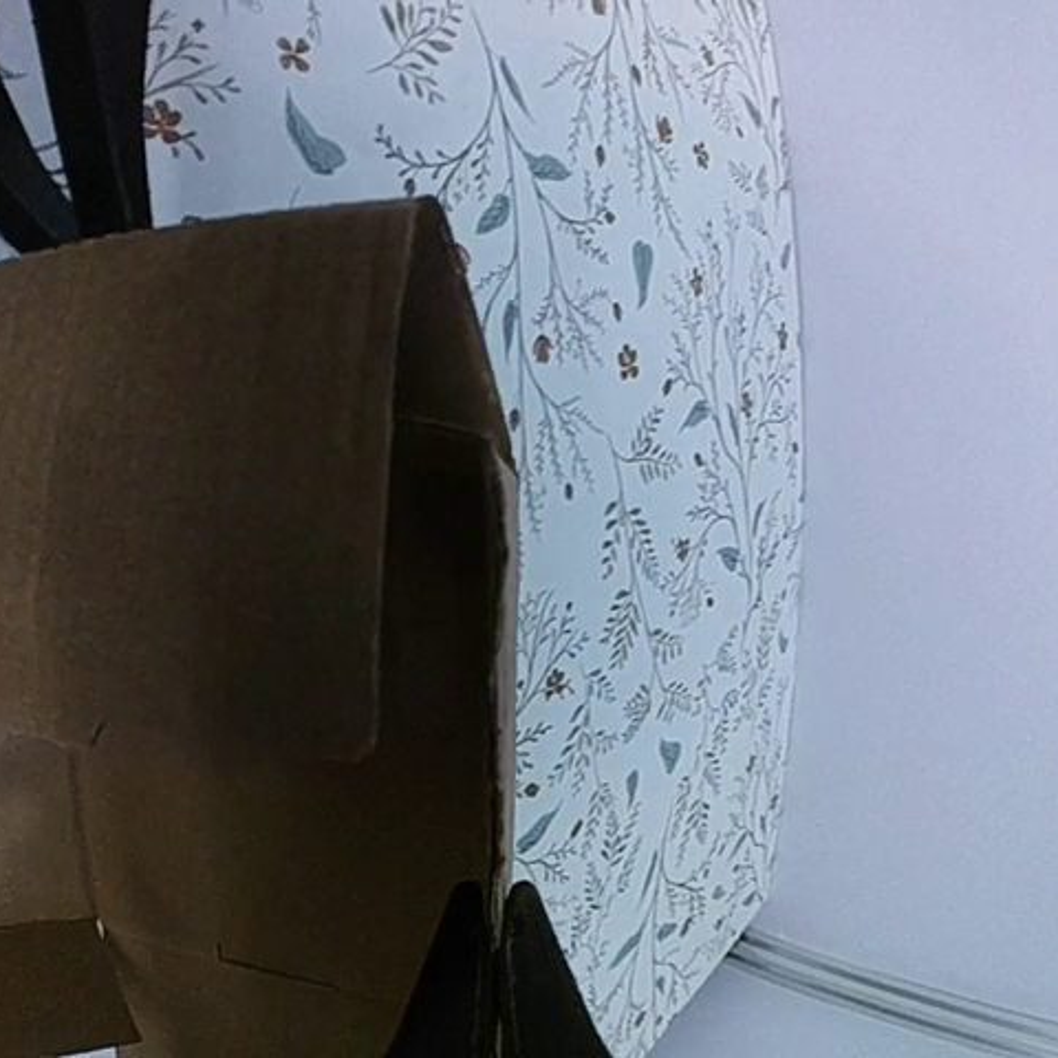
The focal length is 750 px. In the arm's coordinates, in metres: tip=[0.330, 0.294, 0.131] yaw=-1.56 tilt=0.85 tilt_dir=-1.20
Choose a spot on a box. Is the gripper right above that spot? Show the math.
Box: at (164, 792)
Spot straight below the gripper: (303, 798)
Gap right in the picture ≈ -0.015 m
Gap up in the picture ≈ -0.007 m
Picture right, in the arm's axes = (cos(yaw), sin(yaw)) = (cos(-1.56), sin(-1.56)) = (0.011, -1.000)
Picture up, in the arm's axes = (-sin(yaw), cos(yaw)) = (1.000, 0.011)
Move = gap right × picture right + gap up × picture up = -0.015 × (0.011, -1.000) + (-0.007) × (1.000, 0.011) = (-0.007, 0.015) m
Goal = tip + move = (0.330, 0.294) + (-0.007, 0.015) = (0.323, 0.309) m
Distance to move = √((-0.007)² + 0.015²) = 0.017 m
Lined up (within 0.02 m)? 0.017 < 0.02, so yes
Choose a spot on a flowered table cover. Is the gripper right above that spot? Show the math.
Flowered table cover: at (600, 148)
Spot straight below the gripper: (303, 798)
Gap right in the picture ≈ 0.207 m
Gap up in the picture ≈ 0.178 m
Picture right, in the arm's axes = (cos(yaw), sin(yaw)) = (cos(-1.56), sin(-1.56)) = (0.011, -1.000)
Picture up, in the arm's axes = (-sin(yaw), cos(yaw)) = (1.000, 0.011)
Move = gap right × picture right + gap up × picture up = 0.207 × (0.011, -1.000) + 0.178 × (1.000, 0.011) = (0.180, -0.205) m
Goal = tip + move = (0.330, 0.294) + (0.180, -0.205) = (0.510, 0.089) m
Distance to move = √(0.180² + (-0.205)²) = 0.273 m
Lined up (within 0.02 m)? 0.273 ≥ 0.02, so no
